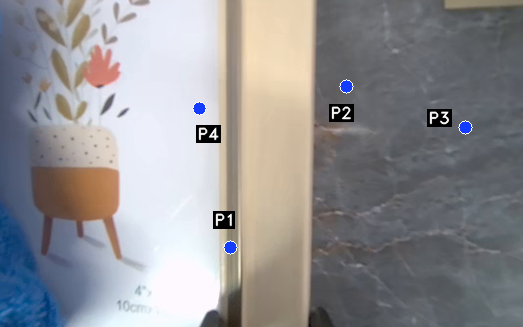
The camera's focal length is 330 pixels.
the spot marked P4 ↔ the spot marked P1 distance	4.1 centimeters
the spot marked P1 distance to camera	10.2 centimeters
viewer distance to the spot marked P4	9.7 centimeters
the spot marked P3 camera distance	8.9 centimeters
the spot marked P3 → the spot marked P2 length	3.3 centimeters
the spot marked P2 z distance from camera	9.2 centimeters
